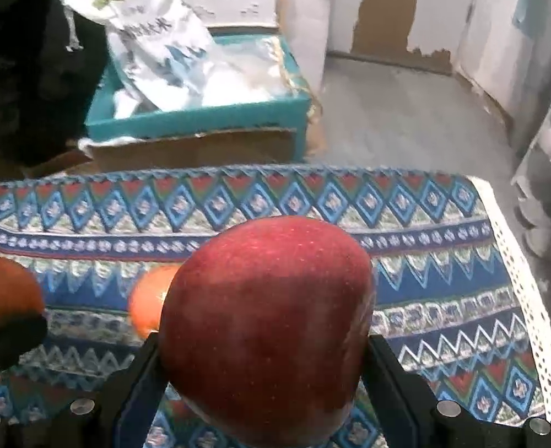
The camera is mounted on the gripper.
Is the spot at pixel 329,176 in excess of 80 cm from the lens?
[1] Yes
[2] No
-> 2
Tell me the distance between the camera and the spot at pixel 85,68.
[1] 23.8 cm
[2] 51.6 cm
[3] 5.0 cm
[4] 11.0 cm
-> 2
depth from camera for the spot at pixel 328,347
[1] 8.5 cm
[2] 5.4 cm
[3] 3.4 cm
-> 1
